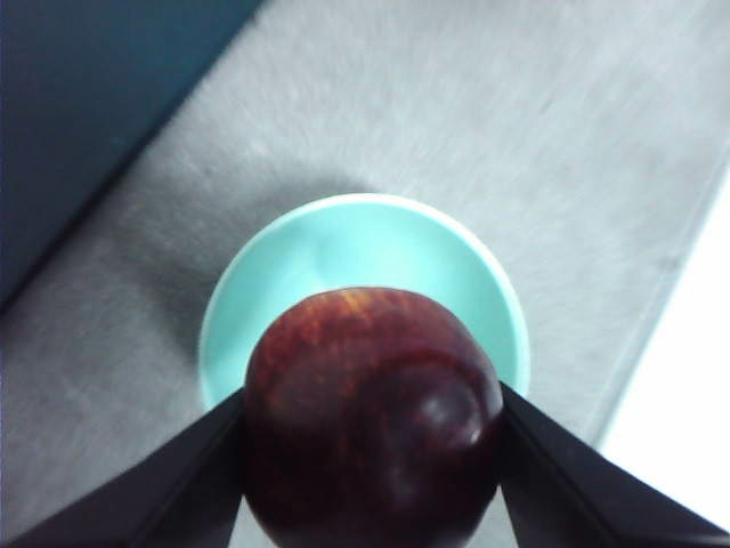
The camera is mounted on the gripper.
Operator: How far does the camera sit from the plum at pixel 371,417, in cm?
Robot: The plum at pixel 371,417 appears at a camera distance of 9.0 centimetres.
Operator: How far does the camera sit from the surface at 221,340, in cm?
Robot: The surface at 221,340 appears at a camera distance of 19.2 centimetres.
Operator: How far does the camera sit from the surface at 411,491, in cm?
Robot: The surface at 411,491 appears at a camera distance of 8.9 centimetres.
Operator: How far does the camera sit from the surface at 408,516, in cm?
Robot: The surface at 408,516 appears at a camera distance of 8.9 centimetres.
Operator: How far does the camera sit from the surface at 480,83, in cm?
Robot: The surface at 480,83 appears at a camera distance of 27.5 centimetres.
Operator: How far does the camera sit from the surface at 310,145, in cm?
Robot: The surface at 310,145 appears at a camera distance of 25.2 centimetres.
